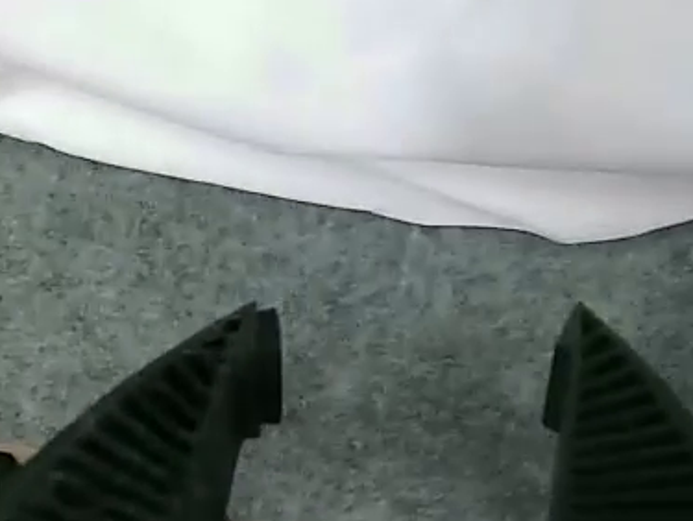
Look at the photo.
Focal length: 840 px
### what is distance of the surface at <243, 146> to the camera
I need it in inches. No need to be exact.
8 inches

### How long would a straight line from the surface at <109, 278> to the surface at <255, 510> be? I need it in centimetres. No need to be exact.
8 centimetres

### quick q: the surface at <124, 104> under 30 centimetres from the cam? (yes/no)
yes

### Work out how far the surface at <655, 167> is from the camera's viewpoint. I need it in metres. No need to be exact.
0.16 metres

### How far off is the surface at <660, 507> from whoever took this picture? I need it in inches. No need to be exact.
4 inches

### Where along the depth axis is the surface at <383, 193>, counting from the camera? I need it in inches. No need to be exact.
8 inches

